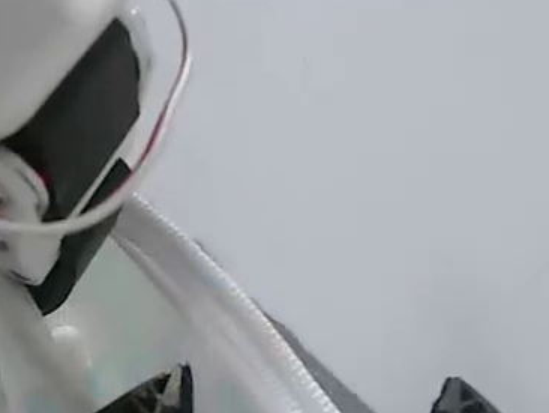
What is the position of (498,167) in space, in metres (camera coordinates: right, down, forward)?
(0.115, -0.020, 0.356)

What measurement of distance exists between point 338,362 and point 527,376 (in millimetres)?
118

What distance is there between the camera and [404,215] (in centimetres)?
39.2

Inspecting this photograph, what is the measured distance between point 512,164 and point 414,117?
0.059m

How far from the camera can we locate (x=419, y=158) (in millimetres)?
382

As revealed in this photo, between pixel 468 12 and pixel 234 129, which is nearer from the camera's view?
pixel 468 12

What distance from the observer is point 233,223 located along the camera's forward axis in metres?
0.475

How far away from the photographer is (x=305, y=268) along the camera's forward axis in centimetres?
44.2

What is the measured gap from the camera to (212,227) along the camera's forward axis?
0.488 m

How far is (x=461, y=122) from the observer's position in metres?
0.366

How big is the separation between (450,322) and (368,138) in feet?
0.378

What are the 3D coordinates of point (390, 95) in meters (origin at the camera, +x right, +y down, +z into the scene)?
(0.065, -0.062, 0.388)

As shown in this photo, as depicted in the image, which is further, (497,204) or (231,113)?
(231,113)

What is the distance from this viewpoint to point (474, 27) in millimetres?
358

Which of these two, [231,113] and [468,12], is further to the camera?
[231,113]

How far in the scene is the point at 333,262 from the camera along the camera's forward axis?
0.427 m

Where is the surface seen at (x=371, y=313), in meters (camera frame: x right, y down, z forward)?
(0.060, 0.066, 0.415)

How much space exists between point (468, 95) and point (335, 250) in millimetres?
123

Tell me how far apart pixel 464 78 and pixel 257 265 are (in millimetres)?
186

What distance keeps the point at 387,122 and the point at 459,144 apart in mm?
45

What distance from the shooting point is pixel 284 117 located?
0.435m
